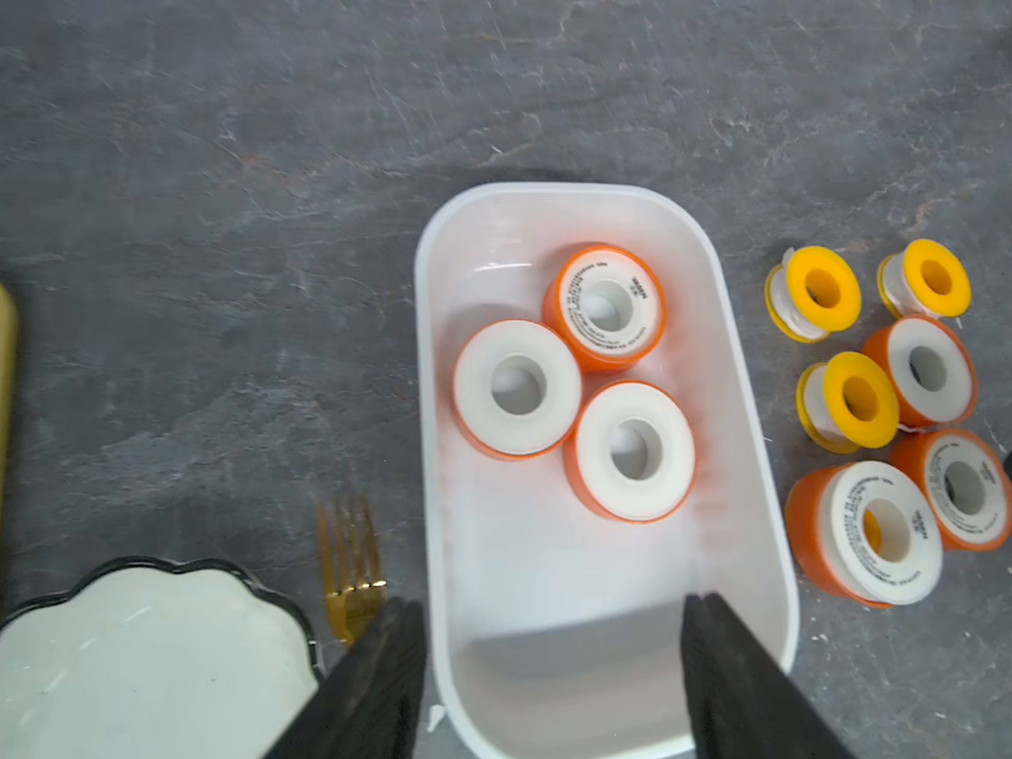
> Tallying items from right to left across the image, does the labelled roll near <632, 453> get tallied before the gold fork near <355, 593>?
yes
> With a barrier placed midway between the labelled roll near <632, 453> and the gold fork near <355, 593>, which side of it in the image, left or right, would the arm reach to grab the gold fork near <355, 593>?
left
